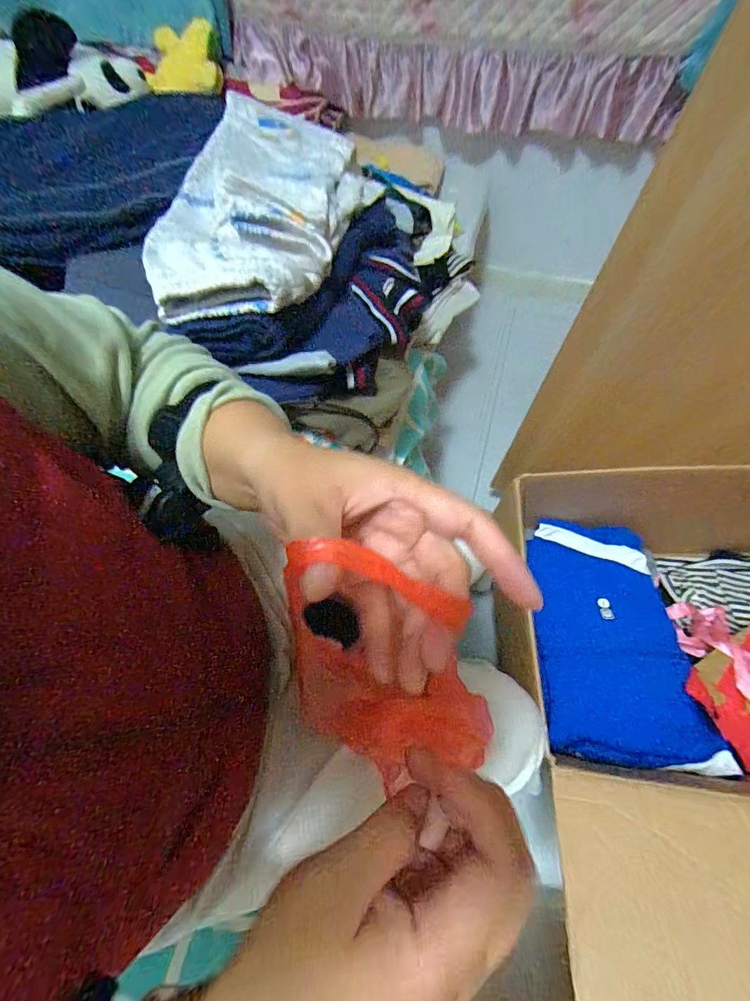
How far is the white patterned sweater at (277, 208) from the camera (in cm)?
46.5
